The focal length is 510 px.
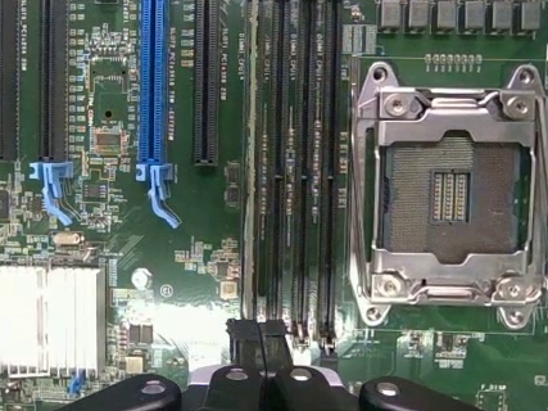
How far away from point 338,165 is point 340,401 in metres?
0.113

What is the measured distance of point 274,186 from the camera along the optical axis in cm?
20.0

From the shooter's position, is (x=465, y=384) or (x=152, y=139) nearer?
(x=152, y=139)

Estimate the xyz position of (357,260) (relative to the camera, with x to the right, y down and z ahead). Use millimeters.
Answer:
(33, 21, 204)

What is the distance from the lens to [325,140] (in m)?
0.199

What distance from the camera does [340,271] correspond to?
205 millimetres

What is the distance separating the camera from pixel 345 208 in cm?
20.2

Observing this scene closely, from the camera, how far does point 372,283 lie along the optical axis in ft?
0.661

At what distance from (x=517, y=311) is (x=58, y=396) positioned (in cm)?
19.0

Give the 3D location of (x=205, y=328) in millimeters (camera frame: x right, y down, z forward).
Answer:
(-28, 50, 207)

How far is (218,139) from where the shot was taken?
199 millimetres

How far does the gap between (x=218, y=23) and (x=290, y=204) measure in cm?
7.6

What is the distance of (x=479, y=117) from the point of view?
19.3 cm

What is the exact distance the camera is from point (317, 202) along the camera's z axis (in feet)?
0.659

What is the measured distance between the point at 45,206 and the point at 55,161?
0.020 m

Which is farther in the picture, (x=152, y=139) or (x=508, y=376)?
(x=508, y=376)

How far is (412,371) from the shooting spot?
0.691 ft

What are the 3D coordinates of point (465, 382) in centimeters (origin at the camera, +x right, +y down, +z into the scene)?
(7.6, 7.1, 21.1)

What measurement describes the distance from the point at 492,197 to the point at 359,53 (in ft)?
0.248

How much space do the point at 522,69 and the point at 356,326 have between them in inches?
4.70
